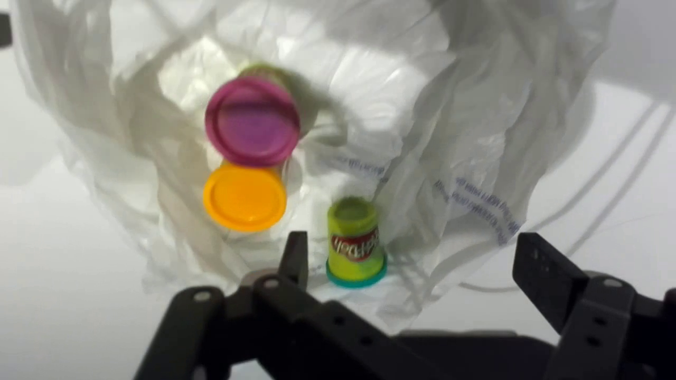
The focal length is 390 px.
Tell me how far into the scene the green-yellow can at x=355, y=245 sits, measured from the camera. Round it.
29 centimetres
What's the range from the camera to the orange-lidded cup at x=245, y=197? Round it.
24 centimetres
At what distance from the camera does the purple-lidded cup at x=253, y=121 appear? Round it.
21 centimetres
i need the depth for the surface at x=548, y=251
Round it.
14 centimetres
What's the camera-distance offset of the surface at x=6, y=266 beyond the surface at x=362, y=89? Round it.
8 centimetres
